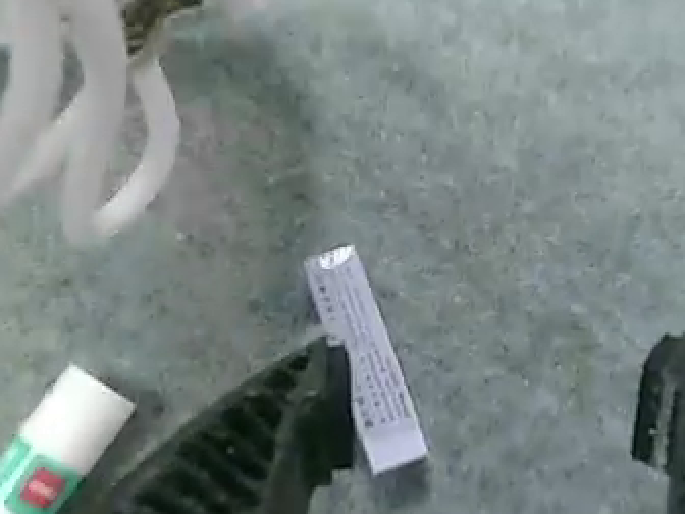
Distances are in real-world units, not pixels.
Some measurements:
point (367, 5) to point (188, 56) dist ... 57mm
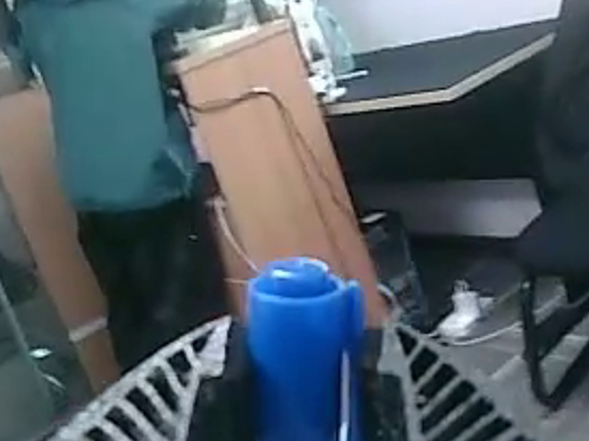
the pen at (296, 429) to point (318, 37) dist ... 2174mm
